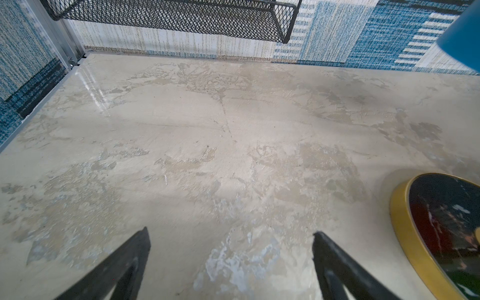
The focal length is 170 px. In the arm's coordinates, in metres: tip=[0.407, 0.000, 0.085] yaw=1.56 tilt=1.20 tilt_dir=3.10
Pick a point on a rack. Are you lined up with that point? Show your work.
Rack: at (262, 18)
Spot straight below the gripper: (222, 265)
Offset right in the picture: about 0.064 m
Offset up in the picture: about 0.349 m
Picture right, in the arm's axes = (cos(yaw), sin(yaw)) = (cos(1.56), sin(1.56)) = (0.011, 1.000)
Picture up, in the arm's axes = (-sin(yaw), cos(yaw)) = (-1.000, 0.011)
Move = offset right * picture right + offset up * picture up = 0.064 * (0.011, 1.000) + 0.349 * (-1.000, 0.011) = (-0.348, 0.068) m
Target = tip + move = (0.407, 0.000) + (-0.348, 0.068) = (0.059, 0.068) m
Length of the move = sqrt((-0.348)^2 + 0.068^2) = 0.355 m
Lined up (within 0.02 m)? 0.355 >= 0.02, so no
